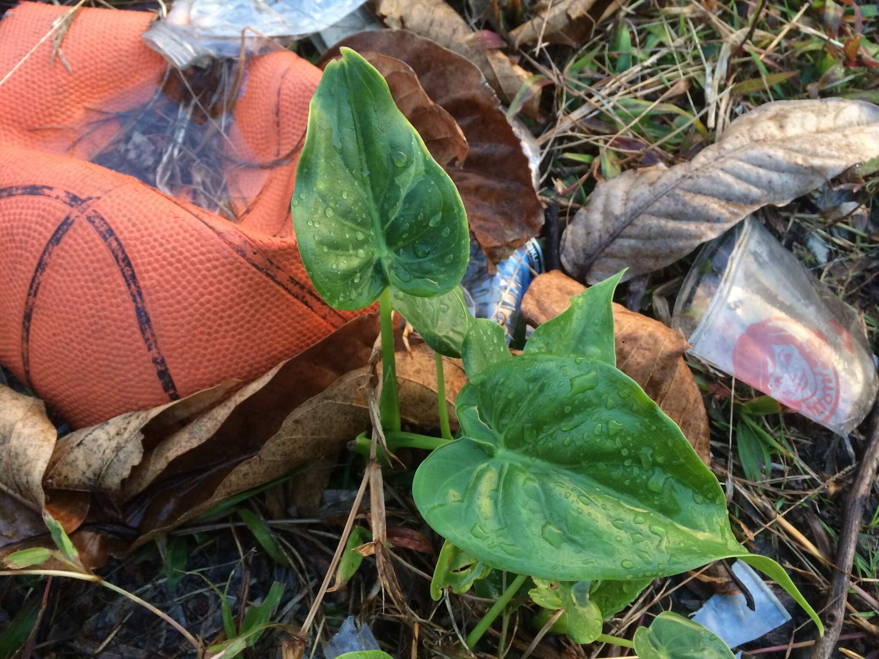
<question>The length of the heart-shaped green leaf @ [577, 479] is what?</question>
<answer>171 millimetres</answer>
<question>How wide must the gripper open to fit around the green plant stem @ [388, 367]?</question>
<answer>7 millimetres</answer>
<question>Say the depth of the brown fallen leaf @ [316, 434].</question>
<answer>509 millimetres</answer>
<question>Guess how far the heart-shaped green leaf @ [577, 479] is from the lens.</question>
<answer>384 millimetres</answer>
